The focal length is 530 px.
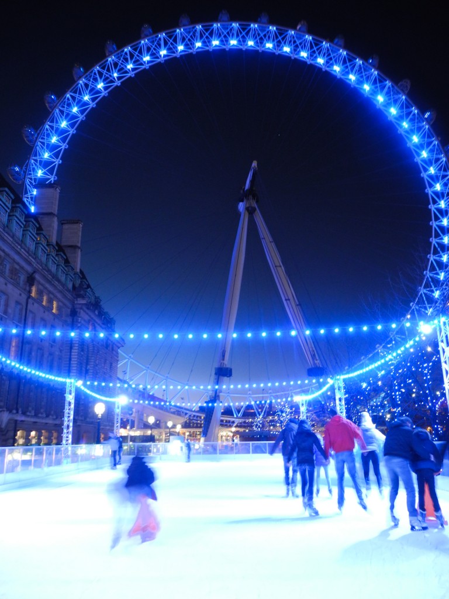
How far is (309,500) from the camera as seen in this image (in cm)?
1055

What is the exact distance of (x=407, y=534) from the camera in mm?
8039

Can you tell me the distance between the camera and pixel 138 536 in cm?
829

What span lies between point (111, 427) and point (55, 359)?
27.5 m

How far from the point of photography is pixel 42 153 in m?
37.2

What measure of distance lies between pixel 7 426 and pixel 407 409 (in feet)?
115

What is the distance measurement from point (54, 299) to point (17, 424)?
15.8 metres

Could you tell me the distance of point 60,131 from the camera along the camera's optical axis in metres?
37.3

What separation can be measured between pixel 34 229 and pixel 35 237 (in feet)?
2.40

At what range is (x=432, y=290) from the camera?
110ft

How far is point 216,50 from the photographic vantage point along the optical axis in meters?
36.8

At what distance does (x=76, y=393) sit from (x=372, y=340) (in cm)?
3384

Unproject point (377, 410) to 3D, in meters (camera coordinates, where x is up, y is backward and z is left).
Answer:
(-12.18, -57.50, -16.78)

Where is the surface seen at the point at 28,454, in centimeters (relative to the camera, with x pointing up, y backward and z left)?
(-622, -2116, 787)

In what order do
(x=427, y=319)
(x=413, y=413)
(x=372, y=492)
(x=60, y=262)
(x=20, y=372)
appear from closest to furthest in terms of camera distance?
1. (x=372, y=492)
2. (x=427, y=319)
3. (x=20, y=372)
4. (x=413, y=413)
5. (x=60, y=262)

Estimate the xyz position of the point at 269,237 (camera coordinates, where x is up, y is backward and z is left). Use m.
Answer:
(5.04, -43.00, -3.66)

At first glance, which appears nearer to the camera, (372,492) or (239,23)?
(372,492)

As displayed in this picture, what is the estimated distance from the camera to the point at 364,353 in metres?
59.7

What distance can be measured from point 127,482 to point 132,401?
74297 millimetres

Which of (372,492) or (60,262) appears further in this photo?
(60,262)

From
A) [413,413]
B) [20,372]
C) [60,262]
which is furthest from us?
[60,262]

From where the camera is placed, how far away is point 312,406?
79.6 metres

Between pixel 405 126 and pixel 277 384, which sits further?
pixel 277 384
